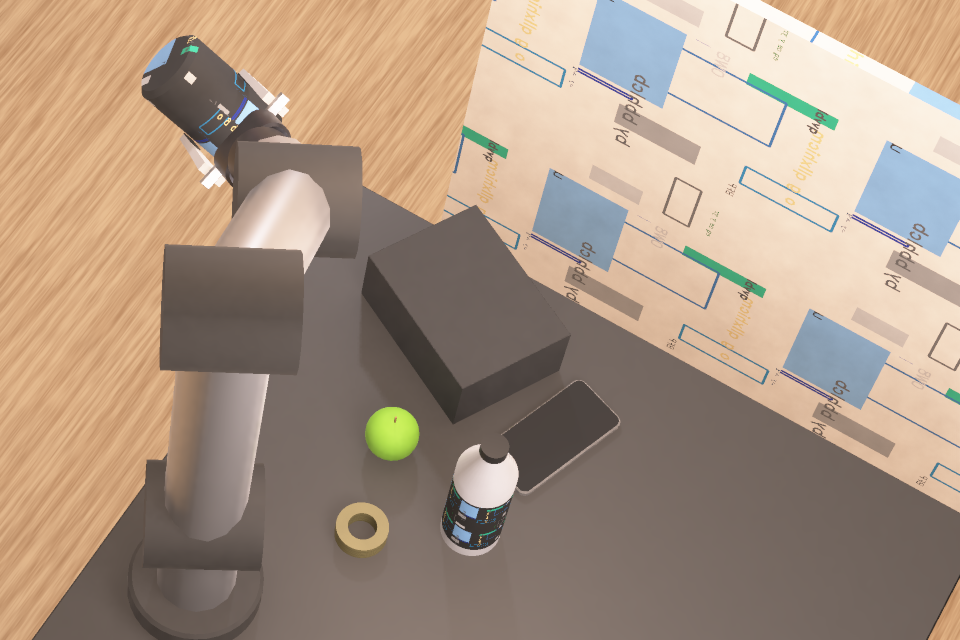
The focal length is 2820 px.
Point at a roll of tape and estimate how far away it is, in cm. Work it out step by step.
Pixel: (367, 516)
Endpoints: (356, 557), (367, 503)
Span in pixels = √((367 - 356)² + (557 - 503)²) = 55 px
True span ≈ 6.2 cm
Distance = focal length · true span / span in pixels = 2820 · 6.2 / 55 = 317.9 cm
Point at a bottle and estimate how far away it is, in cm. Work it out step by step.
Pixel: (479, 496)
Endpoints: (451, 485), (509, 502)
Span in pixels = √((509 - 451)² + (502 - 485)²) = 60 px
True span ≈ 6.4 cm
Distance = focal length · true span / span in pixels = 2820 · 6.4 / 60 = 300.8 cm
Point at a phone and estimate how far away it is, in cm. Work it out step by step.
Pixel: (558, 434)
Endpoints: (534, 410), (573, 461)
Span in pixels = √((573 - 534)² + (461 - 410)²) = 64 px
True span ≈ 7.4 cm
Distance = focal length · true span / span in pixels = 2820 · 7.4 / 64 = 326.1 cm
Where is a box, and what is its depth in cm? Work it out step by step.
Pixel: (464, 313)
Endpoints: (411, 235), (519, 390)
Span in pixels = √((519 - 411)² + (390 - 235)²) = 189 px
True span ≈ 21.4 cm
Distance = focal length · true span / span in pixels = 2820 · 21.4 / 189 = 319.3 cm
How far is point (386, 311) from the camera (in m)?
3.179
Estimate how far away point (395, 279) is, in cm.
314.2
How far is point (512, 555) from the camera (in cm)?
307.9
